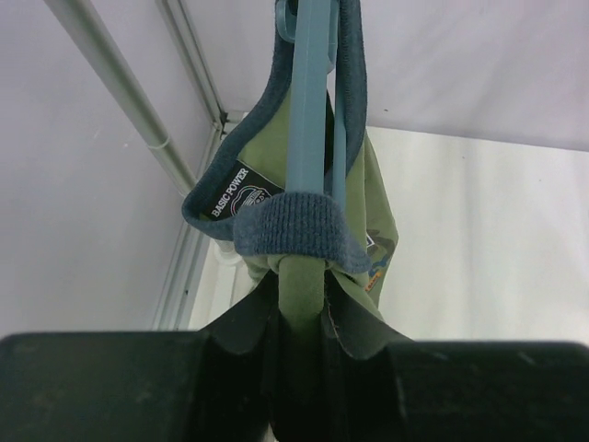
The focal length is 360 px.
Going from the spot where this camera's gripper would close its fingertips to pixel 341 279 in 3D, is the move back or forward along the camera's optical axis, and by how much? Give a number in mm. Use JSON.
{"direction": "back", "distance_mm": 32}

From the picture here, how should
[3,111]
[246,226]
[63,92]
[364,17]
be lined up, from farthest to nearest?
[364,17]
[63,92]
[3,111]
[246,226]

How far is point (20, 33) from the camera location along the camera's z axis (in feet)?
1.033

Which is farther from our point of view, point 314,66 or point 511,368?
point 314,66

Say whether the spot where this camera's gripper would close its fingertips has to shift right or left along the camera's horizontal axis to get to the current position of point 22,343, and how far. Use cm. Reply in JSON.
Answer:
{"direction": "left", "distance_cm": 2.7}

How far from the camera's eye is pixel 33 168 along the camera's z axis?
34.9 centimetres

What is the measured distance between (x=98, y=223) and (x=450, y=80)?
57.0cm

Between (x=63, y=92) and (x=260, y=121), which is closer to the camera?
(x=260, y=121)

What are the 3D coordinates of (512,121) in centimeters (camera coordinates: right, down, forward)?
(38.5, -18.2, 64.3)

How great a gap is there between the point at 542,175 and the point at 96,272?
75.3cm

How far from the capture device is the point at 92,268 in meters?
0.457

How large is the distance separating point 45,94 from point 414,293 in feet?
1.828

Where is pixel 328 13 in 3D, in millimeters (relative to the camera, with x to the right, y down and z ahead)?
(10, -72, 123)

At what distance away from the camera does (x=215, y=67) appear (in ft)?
2.109

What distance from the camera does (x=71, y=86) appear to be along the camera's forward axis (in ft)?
1.245

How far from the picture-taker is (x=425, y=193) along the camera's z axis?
0.652 metres

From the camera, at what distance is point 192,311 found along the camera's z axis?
59.7 centimetres

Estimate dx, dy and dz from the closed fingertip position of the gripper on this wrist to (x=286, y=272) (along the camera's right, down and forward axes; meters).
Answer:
(-0.004, -0.005, -0.050)

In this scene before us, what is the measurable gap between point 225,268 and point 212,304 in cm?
6.2

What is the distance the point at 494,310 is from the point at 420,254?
14.4cm

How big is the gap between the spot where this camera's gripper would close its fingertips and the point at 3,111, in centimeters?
32.5

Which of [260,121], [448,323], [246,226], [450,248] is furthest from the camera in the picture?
[450,248]

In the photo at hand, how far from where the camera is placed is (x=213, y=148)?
2.404ft

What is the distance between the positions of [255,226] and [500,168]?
0.687 metres

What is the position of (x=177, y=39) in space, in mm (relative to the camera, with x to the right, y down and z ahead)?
(-189, -282, 551)

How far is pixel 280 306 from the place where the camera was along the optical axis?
0.315ft

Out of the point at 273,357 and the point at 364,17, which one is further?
the point at 364,17
